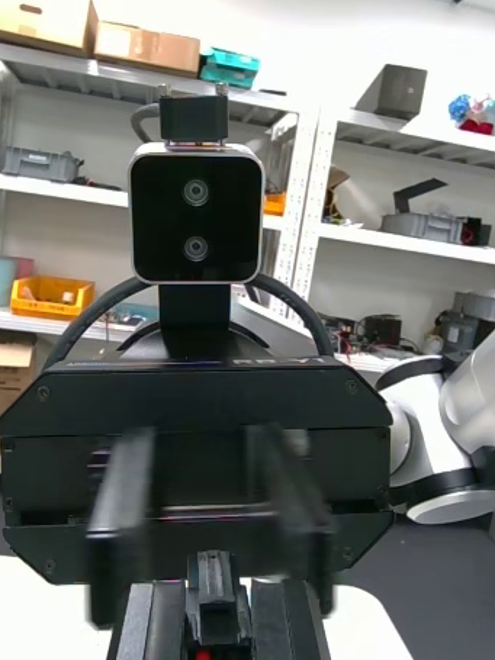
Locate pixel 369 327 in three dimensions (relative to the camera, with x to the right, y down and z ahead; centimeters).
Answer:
(68.6, -1.5, 323.6)

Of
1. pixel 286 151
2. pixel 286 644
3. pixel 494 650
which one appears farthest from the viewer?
pixel 286 151

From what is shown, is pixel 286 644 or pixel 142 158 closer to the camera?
pixel 286 644

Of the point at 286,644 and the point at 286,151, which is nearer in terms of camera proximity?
the point at 286,644

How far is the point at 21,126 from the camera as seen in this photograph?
2882mm

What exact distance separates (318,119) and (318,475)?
272.8 cm

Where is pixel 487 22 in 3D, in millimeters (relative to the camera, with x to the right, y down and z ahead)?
(1392, -1793, 3354)

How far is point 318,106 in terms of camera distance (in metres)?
2.68

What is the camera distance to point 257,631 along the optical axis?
0.299 ft

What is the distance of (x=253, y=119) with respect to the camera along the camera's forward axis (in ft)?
10.08

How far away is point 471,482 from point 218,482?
271 mm

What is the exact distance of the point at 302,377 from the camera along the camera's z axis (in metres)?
0.18

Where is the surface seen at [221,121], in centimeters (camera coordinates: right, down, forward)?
(-0.9, -6.9, 18.9)

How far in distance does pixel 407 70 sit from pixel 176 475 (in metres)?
3.04

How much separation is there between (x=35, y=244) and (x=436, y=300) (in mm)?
2269

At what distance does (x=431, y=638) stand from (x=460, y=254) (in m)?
1.76

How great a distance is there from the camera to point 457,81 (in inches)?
131.94

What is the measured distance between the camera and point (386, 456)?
18.3 cm

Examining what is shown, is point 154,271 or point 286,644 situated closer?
point 286,644

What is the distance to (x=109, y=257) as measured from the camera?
299.1cm

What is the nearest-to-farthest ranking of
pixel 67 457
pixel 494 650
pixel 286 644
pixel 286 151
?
pixel 286 644 → pixel 67 457 → pixel 494 650 → pixel 286 151

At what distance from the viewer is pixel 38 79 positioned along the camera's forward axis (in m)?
2.74

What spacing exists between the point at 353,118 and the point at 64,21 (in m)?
1.38
